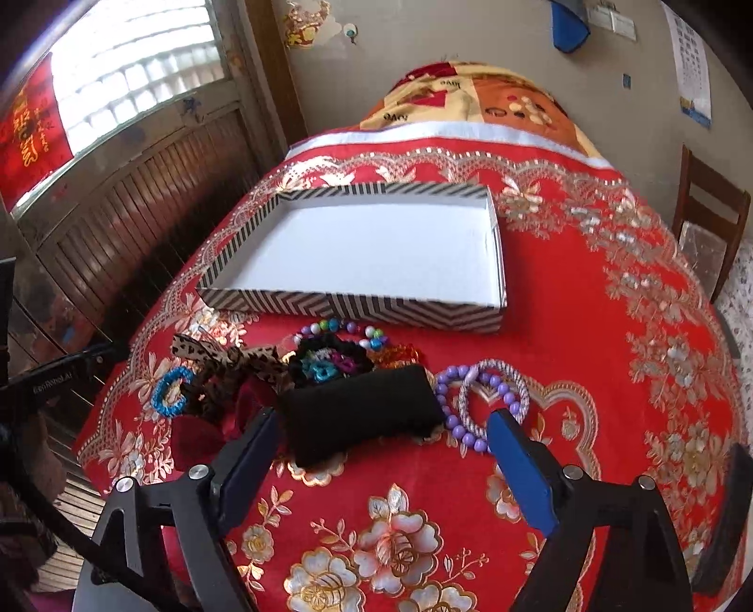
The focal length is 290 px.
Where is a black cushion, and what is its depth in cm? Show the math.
Location: (360, 417)
Edge pixels: (350, 377), (368, 441)
Size in pixels = √((368 - 350)² + (441 - 377)²) = 66 px
Physical size ≈ 4.5 cm
Distance from the camera = focal length · physical size / size in pixels = 290 · 4.5 / 66 = 19.8 cm
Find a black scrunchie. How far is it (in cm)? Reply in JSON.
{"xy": [325, 363], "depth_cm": 22.6}
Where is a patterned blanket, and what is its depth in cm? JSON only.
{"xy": [471, 99], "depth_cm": 47.9}
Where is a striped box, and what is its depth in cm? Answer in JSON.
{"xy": [358, 309], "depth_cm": 24.9}
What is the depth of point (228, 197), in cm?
61.6
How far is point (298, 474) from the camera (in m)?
0.191
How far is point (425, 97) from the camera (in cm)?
51.8
